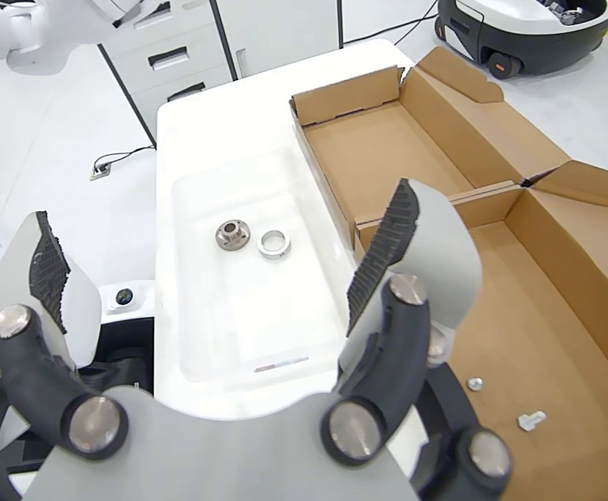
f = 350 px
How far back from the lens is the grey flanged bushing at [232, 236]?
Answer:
about 20.8 inches
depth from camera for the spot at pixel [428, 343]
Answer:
about 3.3 inches
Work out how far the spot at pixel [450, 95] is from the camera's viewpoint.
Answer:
about 23.7 inches
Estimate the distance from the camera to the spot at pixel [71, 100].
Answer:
about 84.7 inches
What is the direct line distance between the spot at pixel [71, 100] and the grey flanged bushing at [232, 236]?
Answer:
about 99.4 inches
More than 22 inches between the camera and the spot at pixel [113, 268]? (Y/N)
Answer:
Y
